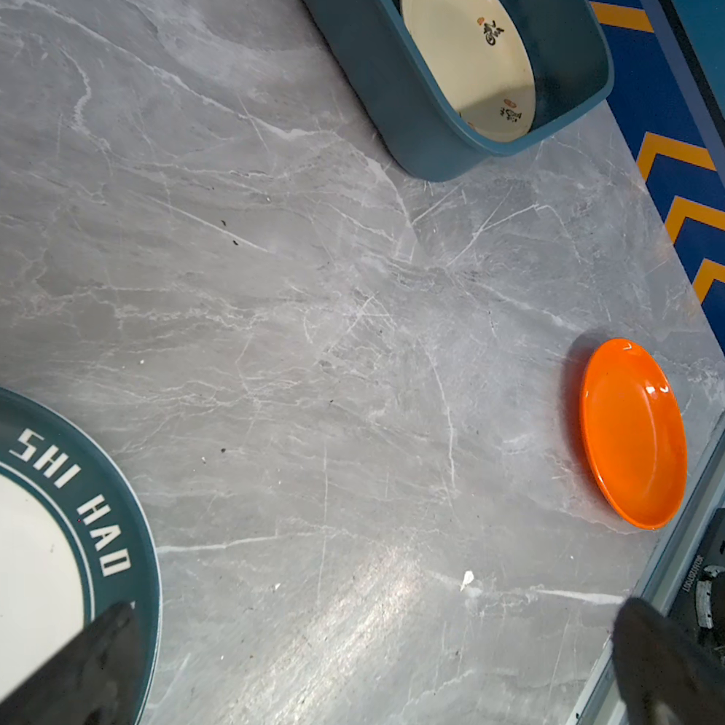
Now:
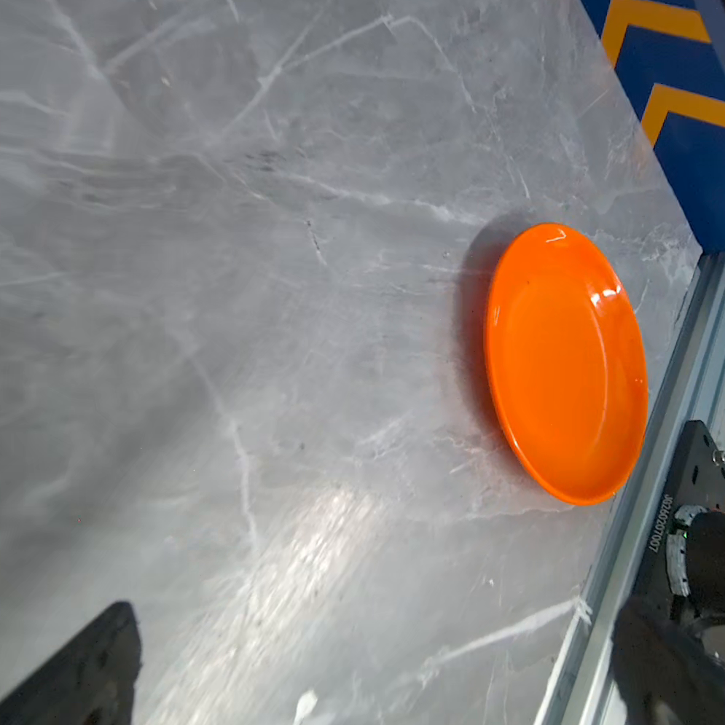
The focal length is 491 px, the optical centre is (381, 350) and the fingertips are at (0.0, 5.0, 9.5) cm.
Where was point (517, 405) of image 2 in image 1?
[598, 450]
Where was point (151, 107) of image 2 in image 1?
[427, 242]
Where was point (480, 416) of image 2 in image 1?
[572, 449]
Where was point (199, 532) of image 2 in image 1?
[430, 459]
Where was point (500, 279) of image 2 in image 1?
[590, 368]
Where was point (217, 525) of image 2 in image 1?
[437, 458]
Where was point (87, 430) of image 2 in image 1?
[392, 390]
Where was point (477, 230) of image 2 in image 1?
[577, 335]
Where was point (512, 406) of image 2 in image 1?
[595, 449]
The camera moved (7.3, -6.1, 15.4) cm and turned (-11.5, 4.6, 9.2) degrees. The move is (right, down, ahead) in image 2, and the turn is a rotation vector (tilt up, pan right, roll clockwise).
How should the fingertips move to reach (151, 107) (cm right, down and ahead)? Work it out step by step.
Match in image 1: (427, 242)
Lens distortion: small
Without the rotation = (427, 242) rotated by (11.5, -4.6, -9.2) degrees = (362, 130)
Parallax in x = 362 - 151 = 211 px
Pixels from centre = 362 - 381 = -19 px
Depth = (focal length * move right - pixels from centre * move ahead) / parallax = (491 * 7.3 - (-19) * 15.4) / 211 = (3584.3 - (-292.6)) / 211 = 3876.9 / 211 = 18.4 cm
Right of the camera: about -8.6 cm
Down from the camera: about -8.5 cm
From the fingertips = (right, down, depth) - fingertips = (-8.6, -8.5, 18.4) - (0.0, 5.0, 9.5) = (-8.6, -13.5, 8.9) cm
Would the fingertips close on that exact spot? no
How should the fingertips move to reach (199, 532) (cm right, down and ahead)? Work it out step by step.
Match in image 1: (430, 459)
Lens distortion: small
Without the rotation = (430, 459) rotated by (11.5, -4.6, -9.2) degrees = (398, 353)
Parallax in x = 398 - 199 = 199 px
Pixels from centre = 398 - 381 = 17 px
Depth = (focal length * move right - pixels from centre * move ahead) / parallax = (491 * 7.3 - 17 * 15.4) / 199 = (3584.3 - 261.8) / 199 = 3322.5 / 199 = 16.7 cm
Right of the camera: about -6.2 cm
Down from the camera: about 5.8 cm
From the fingertips = (right, down, depth) - fingertips = (-6.2, 5.8, 16.7) - (0.0, 5.0, 9.5) = (-6.2, 0.8, 7.2) cm
Would the fingertips close on that exact spot? no
